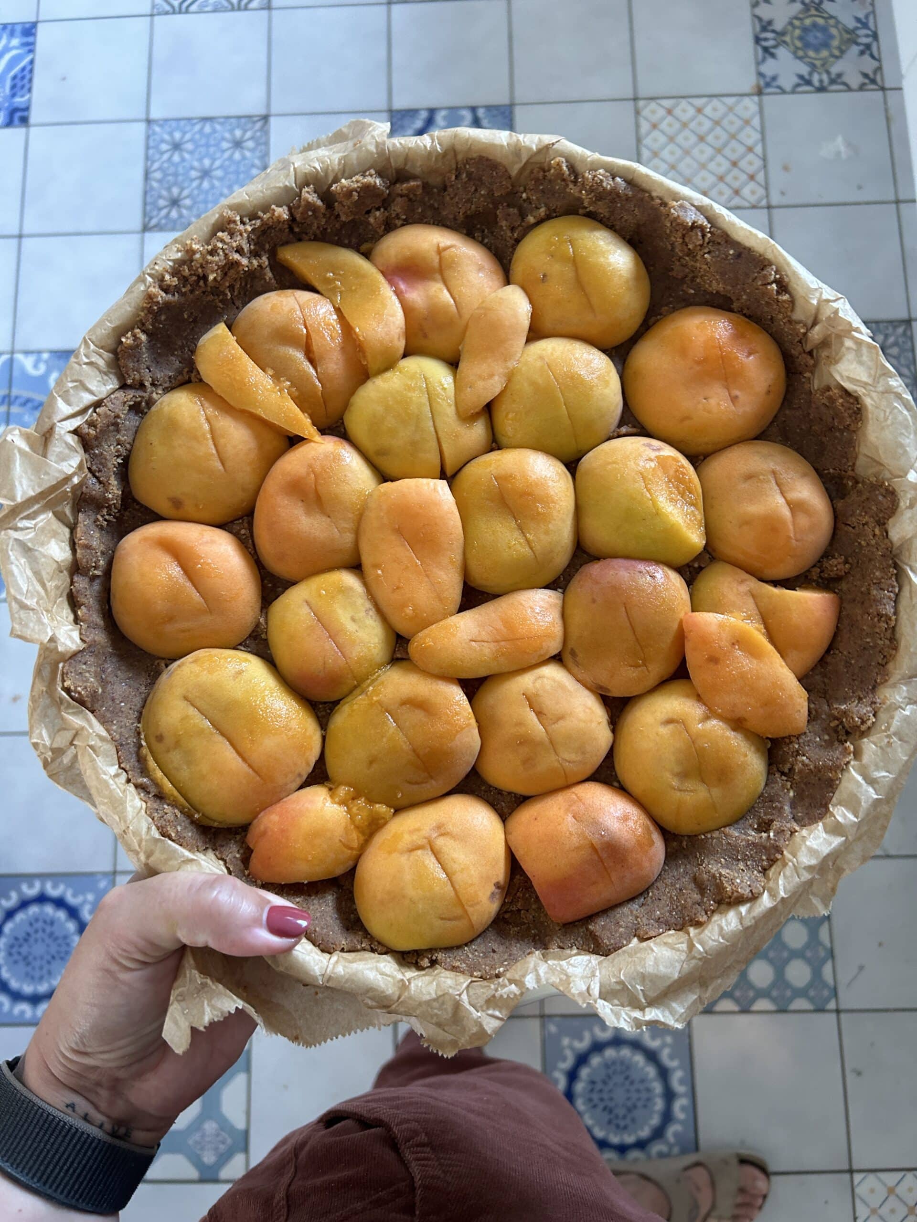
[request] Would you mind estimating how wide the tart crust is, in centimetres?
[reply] I'd put it at 26.2 cm.
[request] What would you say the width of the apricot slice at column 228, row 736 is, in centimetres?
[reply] Just about 5.4 cm.
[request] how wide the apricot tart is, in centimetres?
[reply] Just about 25.7 cm.
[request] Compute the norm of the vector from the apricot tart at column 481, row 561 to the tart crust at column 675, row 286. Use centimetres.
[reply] That's roughly 11.1 cm.
